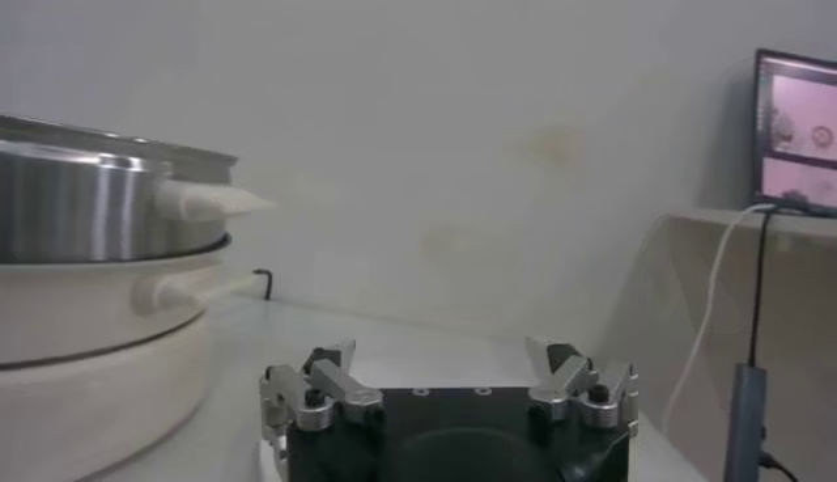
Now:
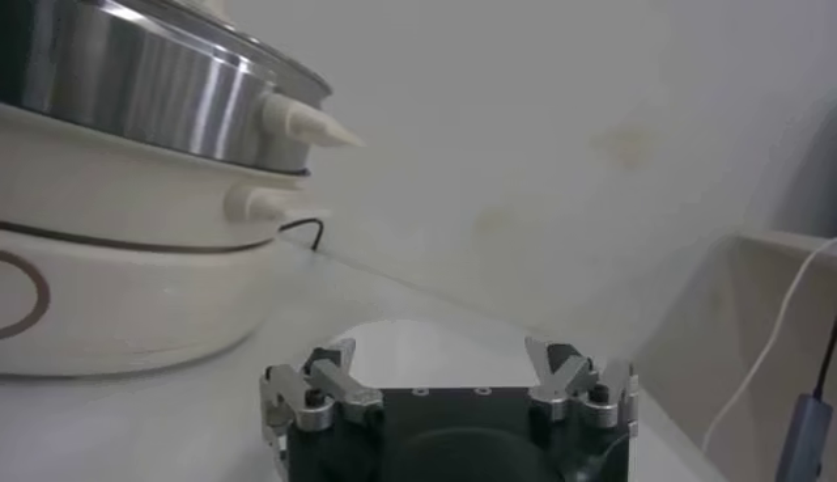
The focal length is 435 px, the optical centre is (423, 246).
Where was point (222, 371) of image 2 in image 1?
[170, 454]
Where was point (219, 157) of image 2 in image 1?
[125, 257]
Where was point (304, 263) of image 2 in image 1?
[257, 314]
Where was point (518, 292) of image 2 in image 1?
[473, 305]
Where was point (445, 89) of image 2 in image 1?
[369, 122]
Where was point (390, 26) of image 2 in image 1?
[306, 69]
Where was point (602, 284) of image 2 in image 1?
[550, 284]
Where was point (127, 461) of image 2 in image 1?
out of view
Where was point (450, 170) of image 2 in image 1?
[387, 199]
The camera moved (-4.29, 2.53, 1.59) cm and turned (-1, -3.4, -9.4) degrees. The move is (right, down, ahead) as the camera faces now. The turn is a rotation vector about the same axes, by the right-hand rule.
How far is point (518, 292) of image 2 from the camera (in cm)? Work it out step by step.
In image 1: (473, 305)
Lens distortion: small
Without the rotation = (473, 305) rotated by (1, 3.4, 9.4) degrees = (489, 307)
Shift in x = 489 − 518 = -29 px
Pixels from centre = 489 − 423 = 66 px
Depth = (focal length × move right − pixels from centre × move ahead) ÷ shift = (435 × (-4.29) − 66 × 1.59) ÷ (-29) = (-1866.15 − 104.94) ÷ (-29) = -1971.09 ÷ (-29) = 68.0 cm
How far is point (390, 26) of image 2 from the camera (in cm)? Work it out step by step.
In image 1: (306, 69)
Lens distortion: small
Without the rotation = (306, 69) rotated by (1, 3.4, 9.4) degrees = (363, 48)
Shift in x = 363 − 390 = -27 px
Pixels from centre = 363 − 423 = -60 px
Depth = (focal length × move right − pixels from centre × move ahead) ÷ shift = (435 × (-4.29) − (-60) × 1.59) ÷ (-27) = (-1866.15 − (-95.4)) ÷ (-27) = -1770.75 ÷ (-27) = 65.6 cm
